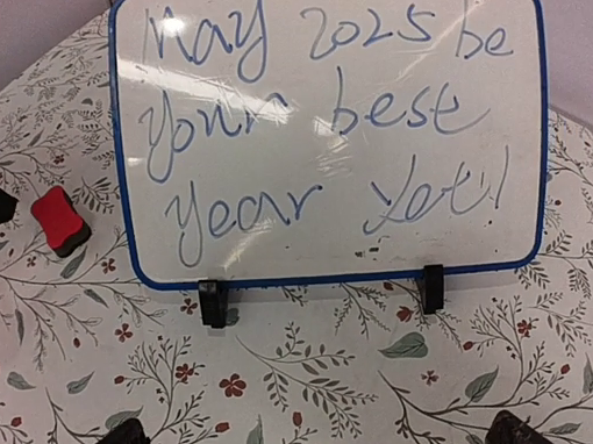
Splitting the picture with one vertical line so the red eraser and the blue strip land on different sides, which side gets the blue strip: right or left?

right

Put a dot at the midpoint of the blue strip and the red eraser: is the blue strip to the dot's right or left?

right

